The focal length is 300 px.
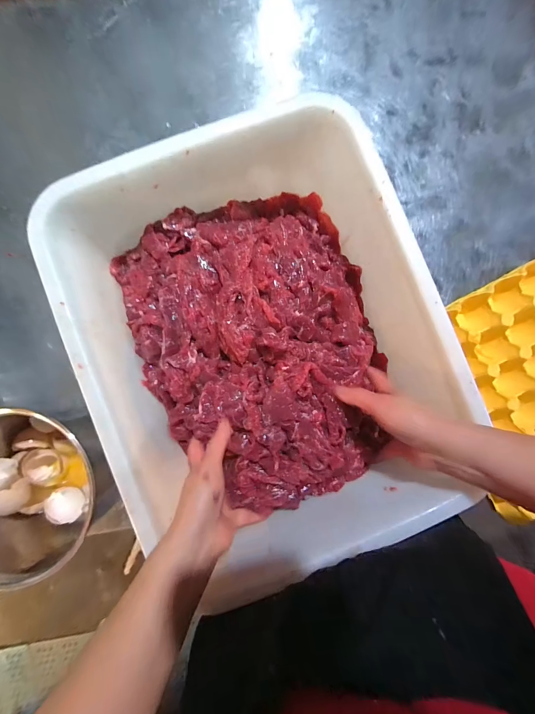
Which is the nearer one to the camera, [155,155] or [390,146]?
[155,155]

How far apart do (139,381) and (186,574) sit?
0.683ft

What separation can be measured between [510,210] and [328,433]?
0.435 m

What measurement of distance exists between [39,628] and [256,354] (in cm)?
149.8

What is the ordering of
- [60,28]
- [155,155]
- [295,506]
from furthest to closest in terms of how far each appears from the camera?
1. [60,28]
2. [295,506]
3. [155,155]

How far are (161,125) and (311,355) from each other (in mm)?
409

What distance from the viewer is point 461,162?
451 mm

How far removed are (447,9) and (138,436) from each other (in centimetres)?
75.5

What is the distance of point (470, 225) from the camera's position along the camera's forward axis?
451mm

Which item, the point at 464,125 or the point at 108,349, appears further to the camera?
the point at 464,125

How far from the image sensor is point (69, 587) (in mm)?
1146

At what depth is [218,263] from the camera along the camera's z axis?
1.201 ft

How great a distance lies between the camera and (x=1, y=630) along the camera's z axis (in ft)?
3.524

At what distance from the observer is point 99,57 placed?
1.417 ft

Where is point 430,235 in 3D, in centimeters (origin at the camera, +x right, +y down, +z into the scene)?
(24.4, -18.2, 44.8)

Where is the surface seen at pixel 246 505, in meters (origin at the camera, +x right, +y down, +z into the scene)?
(-0.024, 0.172, 0.345)

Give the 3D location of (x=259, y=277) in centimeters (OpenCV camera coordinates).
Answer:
(-1.0, -9.5, 36.0)

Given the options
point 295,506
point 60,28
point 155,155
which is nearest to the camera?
point 155,155

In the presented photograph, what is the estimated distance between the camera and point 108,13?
17.21 inches

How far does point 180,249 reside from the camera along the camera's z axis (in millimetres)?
384

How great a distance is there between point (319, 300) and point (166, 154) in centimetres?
22.7

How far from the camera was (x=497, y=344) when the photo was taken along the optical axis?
410 millimetres
